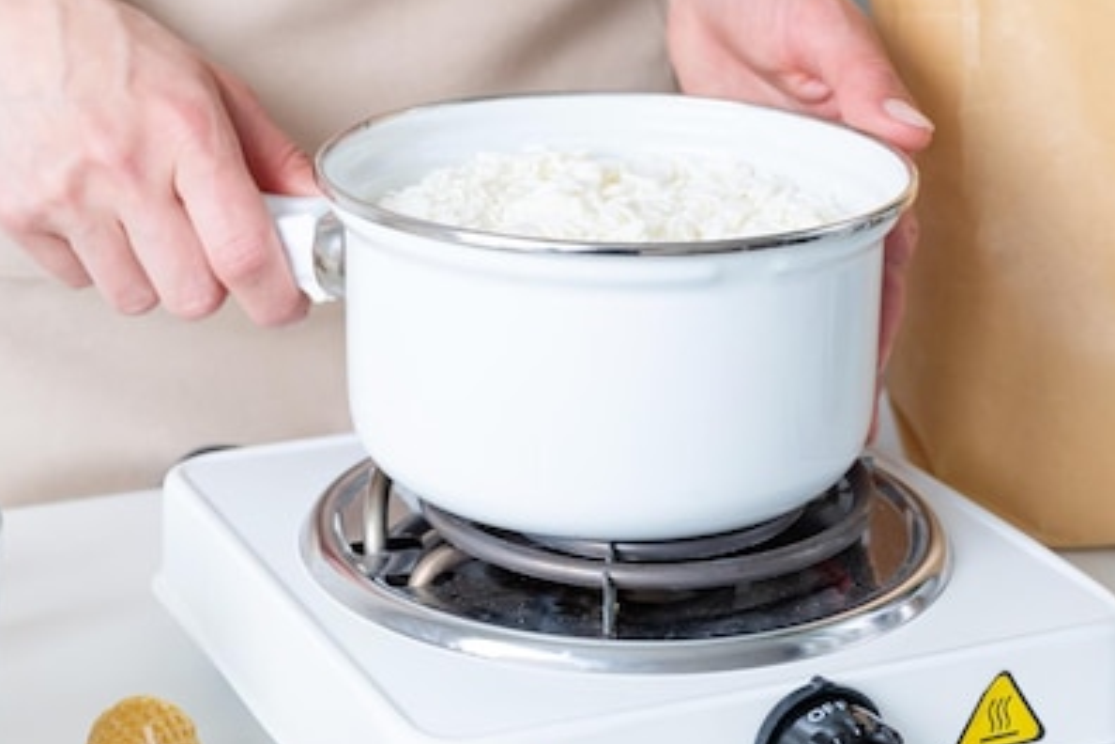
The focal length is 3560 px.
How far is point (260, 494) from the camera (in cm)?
110.4
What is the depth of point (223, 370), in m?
1.309
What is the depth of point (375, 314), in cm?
99.6
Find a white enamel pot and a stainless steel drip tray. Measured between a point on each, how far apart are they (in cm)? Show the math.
White enamel pot: pixel (609, 325), depth ~ 94.6 cm
Stainless steel drip tray: pixel (634, 587), depth ~ 100.1 cm
Gap across the image ~ 7.6 cm
Depth gap = 100.1 - 94.6 = 5.5 cm
Distance = sqrt(gap across the image**2 + depth gap**2) = sqrt(7.6**2 + 5.5**2) = 9.4 cm
